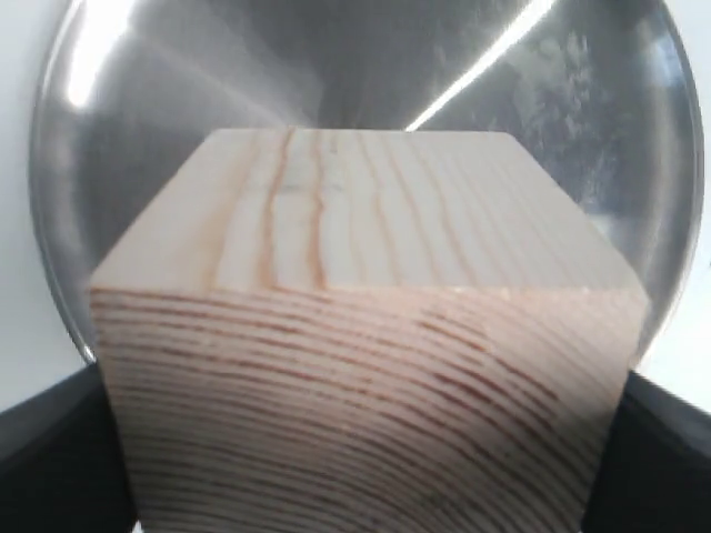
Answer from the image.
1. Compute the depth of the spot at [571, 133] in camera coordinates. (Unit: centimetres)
22.5 cm
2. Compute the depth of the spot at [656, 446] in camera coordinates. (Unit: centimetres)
7.7 cm
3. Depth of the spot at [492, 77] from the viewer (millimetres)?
228 mm
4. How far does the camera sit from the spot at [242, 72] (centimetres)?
23.4 cm
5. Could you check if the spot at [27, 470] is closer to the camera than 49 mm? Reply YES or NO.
NO
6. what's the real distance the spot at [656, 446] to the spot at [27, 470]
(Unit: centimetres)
8.1 cm
